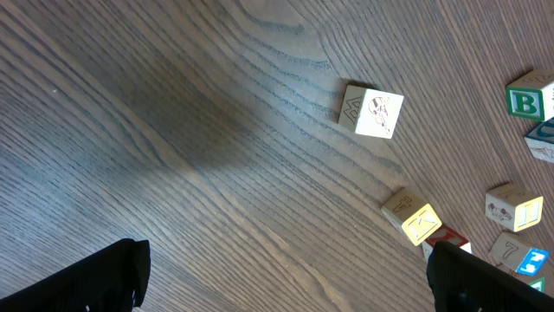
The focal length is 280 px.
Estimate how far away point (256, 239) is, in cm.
23.5
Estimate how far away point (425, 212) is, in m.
0.228
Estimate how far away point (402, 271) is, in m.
0.289
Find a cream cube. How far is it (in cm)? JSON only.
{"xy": [370, 112], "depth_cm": 19.0}
